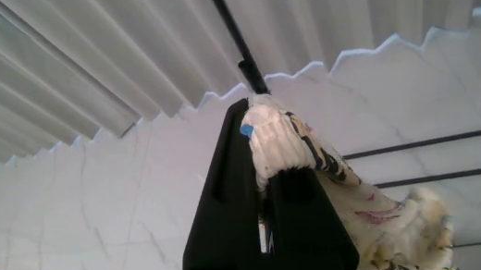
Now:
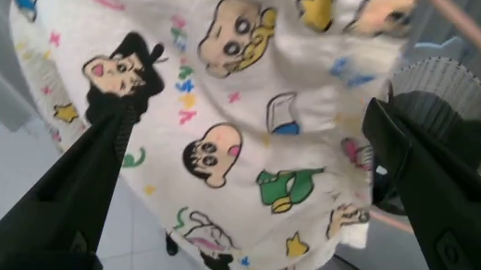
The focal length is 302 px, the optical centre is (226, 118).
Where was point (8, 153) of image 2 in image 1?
[169, 136]
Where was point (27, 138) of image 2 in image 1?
[182, 122]
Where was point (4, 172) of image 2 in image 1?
[168, 151]
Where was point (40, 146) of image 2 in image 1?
[192, 129]
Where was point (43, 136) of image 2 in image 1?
[193, 120]
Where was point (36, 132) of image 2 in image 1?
[188, 117]
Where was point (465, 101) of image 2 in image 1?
out of view
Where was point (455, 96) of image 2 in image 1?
out of view
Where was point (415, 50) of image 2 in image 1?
out of view
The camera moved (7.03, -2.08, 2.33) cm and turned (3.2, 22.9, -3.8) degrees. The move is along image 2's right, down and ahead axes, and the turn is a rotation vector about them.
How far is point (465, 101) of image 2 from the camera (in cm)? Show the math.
In image 1: out of view, so can't triangulate
Estimated depth ≈ 99.4 cm
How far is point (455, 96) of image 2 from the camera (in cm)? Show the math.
In image 1: out of view, so can't triangulate
Estimated depth ≈ 103.5 cm
